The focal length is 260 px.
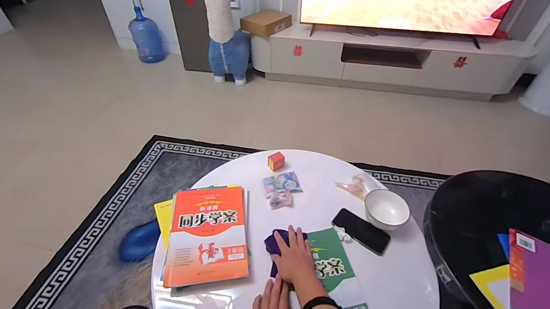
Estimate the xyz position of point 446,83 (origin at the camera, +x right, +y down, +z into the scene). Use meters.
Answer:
(1.370, -0.567, 2.061)

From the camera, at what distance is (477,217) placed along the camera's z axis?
28.90 inches

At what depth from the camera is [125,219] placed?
4.090 feet

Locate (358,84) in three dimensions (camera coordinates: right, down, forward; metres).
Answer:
(0.722, -0.601, 2.224)

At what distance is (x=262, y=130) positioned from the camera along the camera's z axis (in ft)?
5.800

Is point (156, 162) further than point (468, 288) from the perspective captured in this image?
Yes

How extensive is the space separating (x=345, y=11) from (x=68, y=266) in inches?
90.72

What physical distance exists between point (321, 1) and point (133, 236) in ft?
6.591

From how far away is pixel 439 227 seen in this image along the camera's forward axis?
730 millimetres

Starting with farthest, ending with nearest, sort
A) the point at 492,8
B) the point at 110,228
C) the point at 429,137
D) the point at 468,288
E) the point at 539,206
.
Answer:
the point at 492,8
the point at 429,137
the point at 110,228
the point at 539,206
the point at 468,288

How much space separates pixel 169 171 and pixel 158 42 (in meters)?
1.622

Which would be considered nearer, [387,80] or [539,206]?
[539,206]

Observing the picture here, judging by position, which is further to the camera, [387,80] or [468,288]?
[387,80]

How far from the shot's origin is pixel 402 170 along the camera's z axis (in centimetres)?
150.9

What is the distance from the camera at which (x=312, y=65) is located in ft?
7.092

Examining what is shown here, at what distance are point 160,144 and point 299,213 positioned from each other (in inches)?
46.40

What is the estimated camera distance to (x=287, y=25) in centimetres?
215.5

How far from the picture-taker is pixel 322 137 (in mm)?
1797

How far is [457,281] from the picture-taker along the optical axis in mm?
625

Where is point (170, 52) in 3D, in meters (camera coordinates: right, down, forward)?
(-1.042, -1.012, 2.569)

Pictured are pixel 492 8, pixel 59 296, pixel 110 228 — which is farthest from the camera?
pixel 492 8

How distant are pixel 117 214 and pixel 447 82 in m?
2.442

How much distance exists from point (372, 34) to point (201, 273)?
223.3cm
